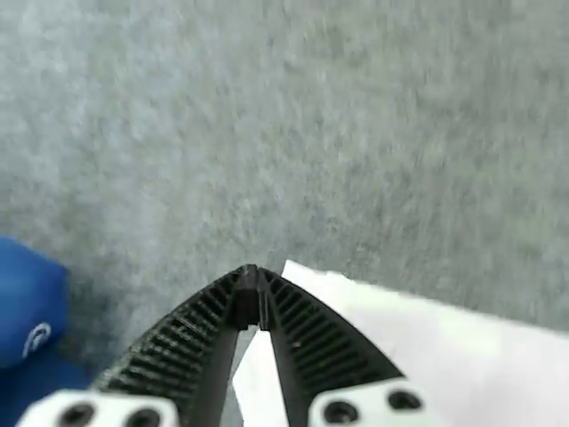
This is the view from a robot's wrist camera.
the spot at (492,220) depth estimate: 183 mm
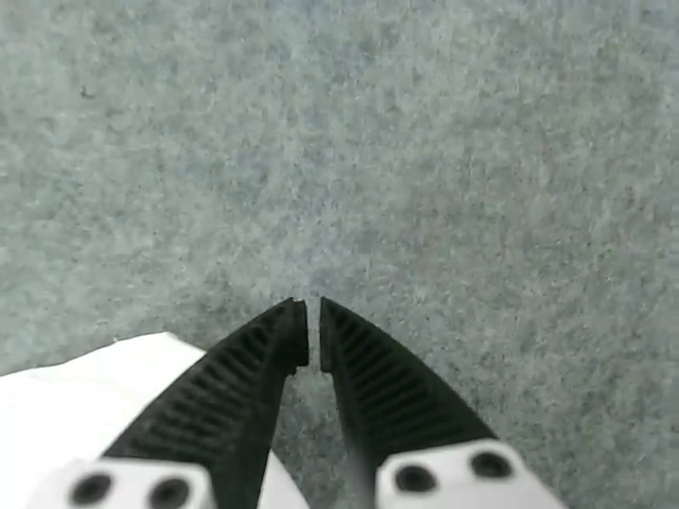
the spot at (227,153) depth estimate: 142 mm
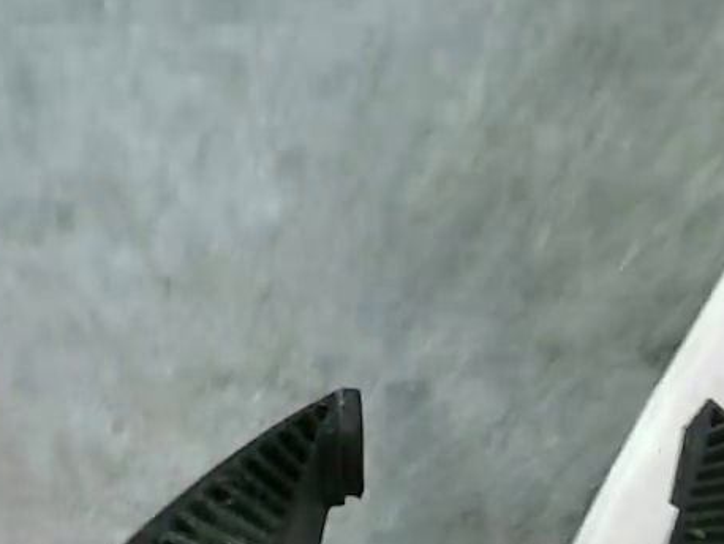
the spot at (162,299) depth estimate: 137 mm
